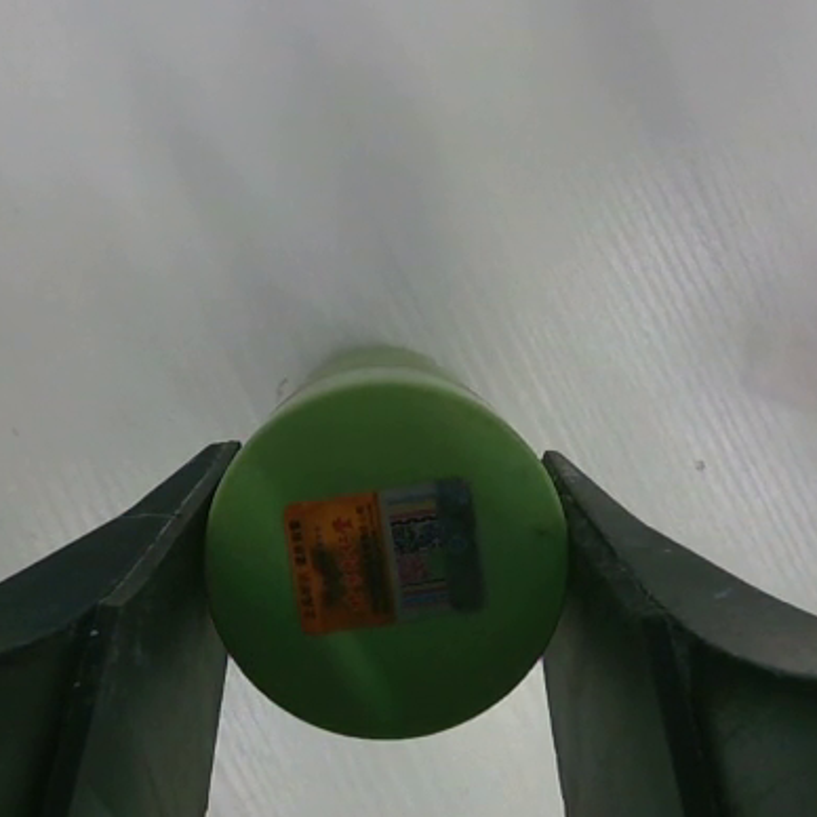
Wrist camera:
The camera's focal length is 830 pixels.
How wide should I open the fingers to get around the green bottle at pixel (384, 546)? Roughly 4.8cm
